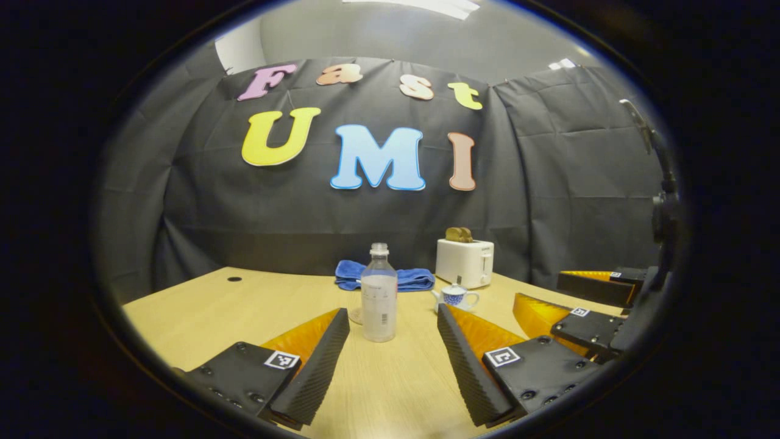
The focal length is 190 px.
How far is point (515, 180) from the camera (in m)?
0.850
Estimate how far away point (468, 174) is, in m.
0.823
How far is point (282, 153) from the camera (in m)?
0.666
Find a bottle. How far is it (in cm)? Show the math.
Pixel: (378, 276)
Edge pixels: (361, 292), (397, 292)
Span in the image = 397 − 361 = 36 px
Physical span ≈ 5.8 cm
Distance from the camera = focal length × physical span ÷ span in the image = 190 × 5.8 ÷ 36 = 30.6 cm
